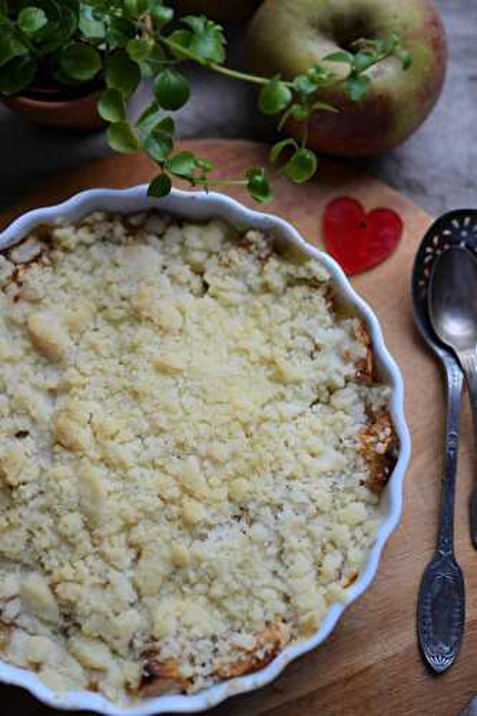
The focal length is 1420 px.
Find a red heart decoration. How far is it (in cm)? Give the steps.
Position in the image: (360, 234)
Edge pixels: (323, 224), (397, 244)
Apparent span = √((397 - 323)² + (244 - 224)²) = 77 px
Actual span ≈ 3.2 cm
Distance from the camera = focal length · actual span / apparent span = 1420 · 3.2 / 77 = 59.0 cm
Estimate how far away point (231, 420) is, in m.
0.52
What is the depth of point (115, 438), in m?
0.52
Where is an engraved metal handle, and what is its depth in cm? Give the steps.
Position in the image: (443, 562)
Edge pixels: (437, 670), (454, 361)
Apparent span = √((454 - 437)² + (670 - 361)²) = 309 px
Actual span ≈ 12.3 cm
Distance from the camera = focal length · actual span / apparent span = 1420 · 12.3 / 309 = 56.5 cm
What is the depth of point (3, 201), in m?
0.61
